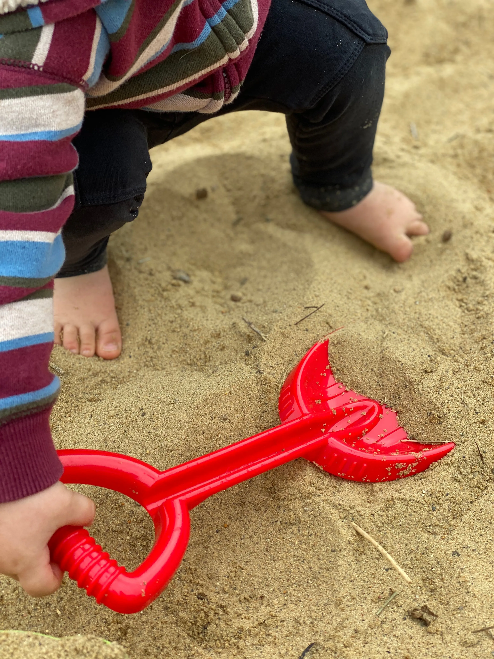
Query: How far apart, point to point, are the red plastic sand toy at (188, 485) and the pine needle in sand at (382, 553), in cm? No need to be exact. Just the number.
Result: 12
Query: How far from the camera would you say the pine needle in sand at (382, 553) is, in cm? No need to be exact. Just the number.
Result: 51
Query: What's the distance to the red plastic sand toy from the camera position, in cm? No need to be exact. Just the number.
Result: 50
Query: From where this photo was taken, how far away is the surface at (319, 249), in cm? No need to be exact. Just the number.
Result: 67
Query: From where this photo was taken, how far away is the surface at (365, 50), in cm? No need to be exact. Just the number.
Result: 59
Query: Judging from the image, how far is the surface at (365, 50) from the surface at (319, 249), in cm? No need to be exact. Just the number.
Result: 15
